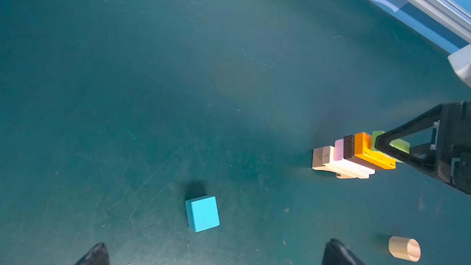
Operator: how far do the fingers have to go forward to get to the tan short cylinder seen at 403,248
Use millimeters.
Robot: 177mm
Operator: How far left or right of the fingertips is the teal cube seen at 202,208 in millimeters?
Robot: 12mm left
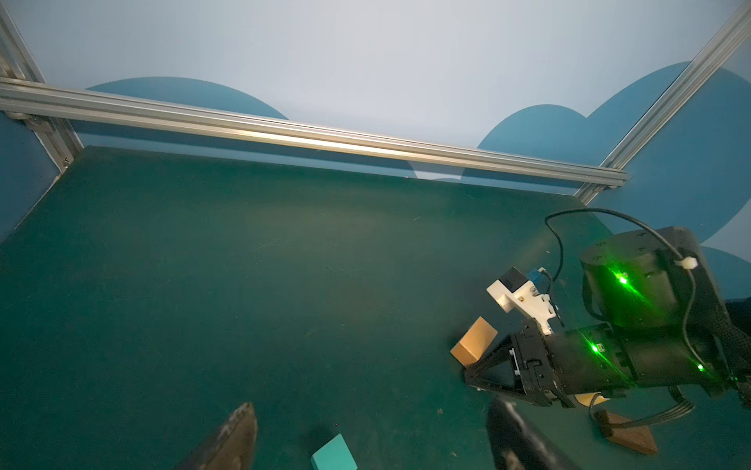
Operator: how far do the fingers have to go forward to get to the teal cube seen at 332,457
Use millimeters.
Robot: 71mm
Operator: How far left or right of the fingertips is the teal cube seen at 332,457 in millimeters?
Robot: 30mm left
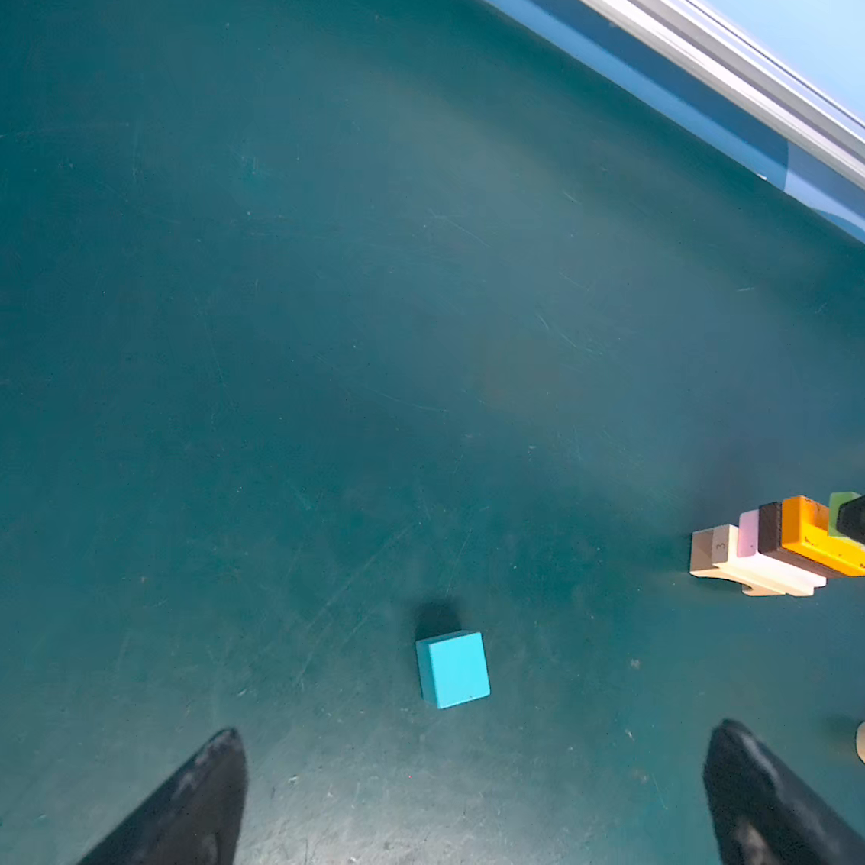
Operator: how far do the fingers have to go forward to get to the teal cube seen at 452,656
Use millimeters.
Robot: 132mm
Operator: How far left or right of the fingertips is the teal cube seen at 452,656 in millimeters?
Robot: 10mm left
